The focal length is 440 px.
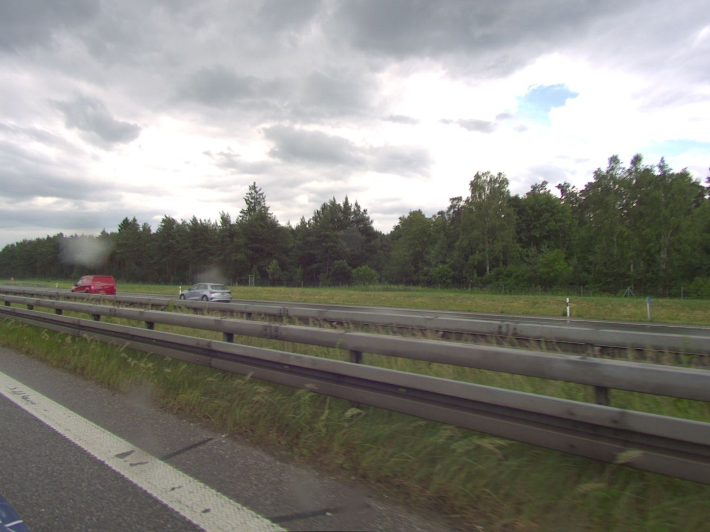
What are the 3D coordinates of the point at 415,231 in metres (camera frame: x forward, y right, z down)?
(67.07, 8.99, -5.08)

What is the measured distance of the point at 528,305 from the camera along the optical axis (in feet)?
113

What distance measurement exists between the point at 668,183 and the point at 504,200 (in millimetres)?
16067

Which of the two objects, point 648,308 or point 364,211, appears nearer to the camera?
point 648,308

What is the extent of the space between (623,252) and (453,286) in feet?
57.4

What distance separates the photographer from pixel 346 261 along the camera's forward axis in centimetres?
6380

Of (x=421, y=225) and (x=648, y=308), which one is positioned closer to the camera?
(x=648, y=308)

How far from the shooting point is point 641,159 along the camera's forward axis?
45683 millimetres

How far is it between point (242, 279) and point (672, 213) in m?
60.2

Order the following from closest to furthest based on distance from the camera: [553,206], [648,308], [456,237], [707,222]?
1. [648,308]
2. [707,222]
3. [553,206]
4. [456,237]

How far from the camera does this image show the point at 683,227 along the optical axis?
4144 centimetres

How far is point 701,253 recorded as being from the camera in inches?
1590

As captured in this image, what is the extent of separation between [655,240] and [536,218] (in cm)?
1481

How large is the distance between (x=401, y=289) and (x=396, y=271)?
8.44 metres

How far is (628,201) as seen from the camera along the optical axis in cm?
4419

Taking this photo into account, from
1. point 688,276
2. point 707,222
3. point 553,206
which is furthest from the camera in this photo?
point 553,206

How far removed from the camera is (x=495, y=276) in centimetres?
4917

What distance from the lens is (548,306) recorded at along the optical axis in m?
33.6

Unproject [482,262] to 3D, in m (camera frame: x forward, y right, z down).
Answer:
(52.44, 14.78, -0.43)

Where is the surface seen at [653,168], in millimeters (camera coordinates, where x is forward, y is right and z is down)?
(45147, 29162, -9308)

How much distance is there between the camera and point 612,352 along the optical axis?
5013 millimetres

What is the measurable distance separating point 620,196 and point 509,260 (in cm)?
1450
